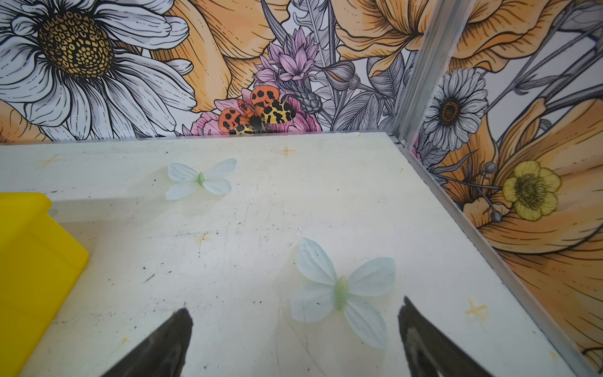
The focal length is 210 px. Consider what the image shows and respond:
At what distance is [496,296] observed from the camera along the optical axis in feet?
0.672

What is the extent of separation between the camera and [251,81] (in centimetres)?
37.7

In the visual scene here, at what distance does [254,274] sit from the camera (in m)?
0.214

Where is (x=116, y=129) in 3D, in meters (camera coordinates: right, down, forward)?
(-0.349, -0.124, 0.407)

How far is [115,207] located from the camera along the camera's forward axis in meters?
0.271

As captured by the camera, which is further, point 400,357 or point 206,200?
point 206,200

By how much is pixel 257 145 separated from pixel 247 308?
26.3 centimetres

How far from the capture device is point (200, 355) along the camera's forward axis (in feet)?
0.547

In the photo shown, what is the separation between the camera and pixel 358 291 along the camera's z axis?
0.205 meters

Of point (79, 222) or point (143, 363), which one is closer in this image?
point (143, 363)

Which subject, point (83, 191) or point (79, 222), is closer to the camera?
point (79, 222)

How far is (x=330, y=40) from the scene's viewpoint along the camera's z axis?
1.145 ft

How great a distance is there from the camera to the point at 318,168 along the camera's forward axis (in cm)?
33.6

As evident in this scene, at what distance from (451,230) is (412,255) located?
7.0 centimetres

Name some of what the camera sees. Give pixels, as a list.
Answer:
- bin (32, 261)

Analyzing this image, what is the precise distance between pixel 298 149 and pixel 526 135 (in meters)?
0.297

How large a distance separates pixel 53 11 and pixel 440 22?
1.862 ft

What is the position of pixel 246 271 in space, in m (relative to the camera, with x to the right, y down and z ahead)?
(-0.051, 0.071, 0.217)
